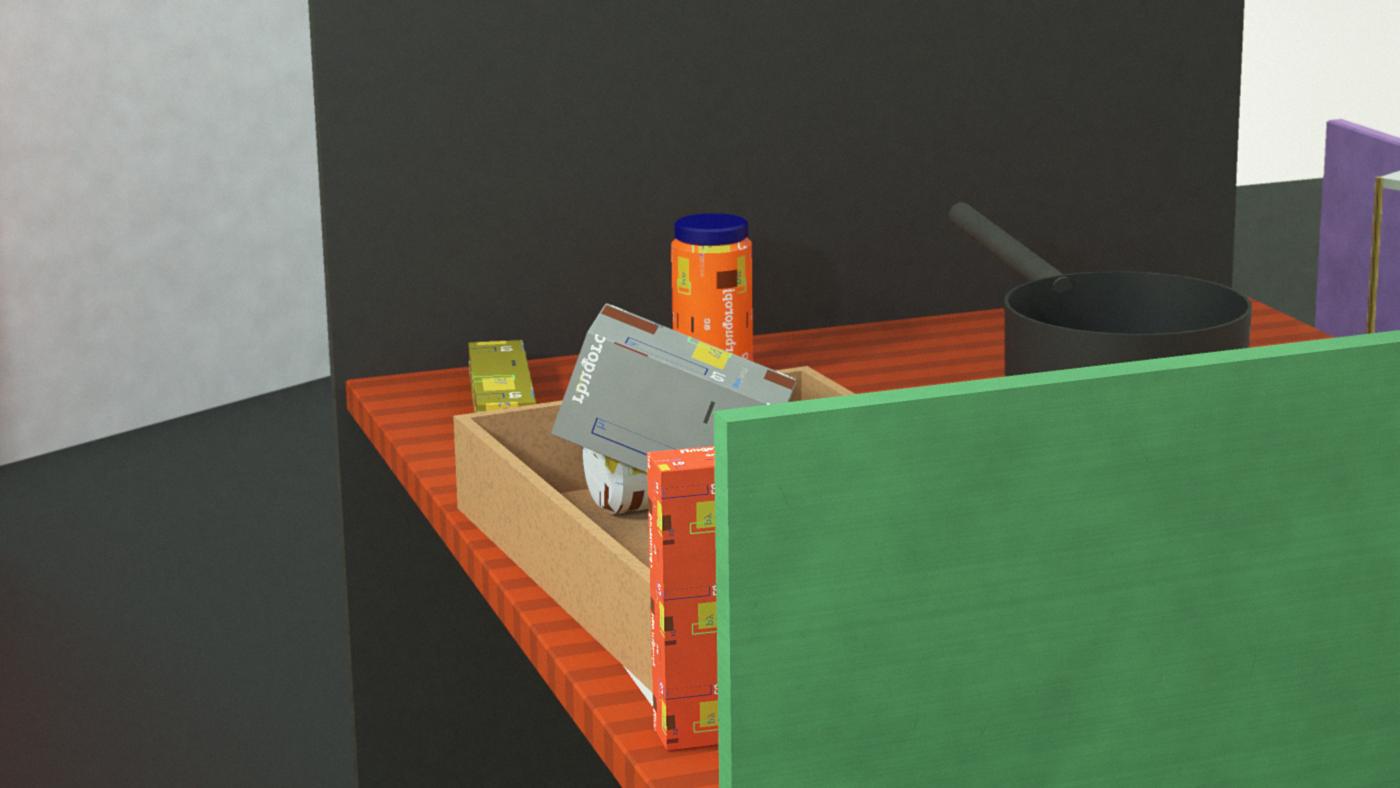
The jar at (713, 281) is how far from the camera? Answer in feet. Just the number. 7.4
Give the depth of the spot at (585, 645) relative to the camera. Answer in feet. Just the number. 5.8
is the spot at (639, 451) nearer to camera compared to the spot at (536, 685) Yes.
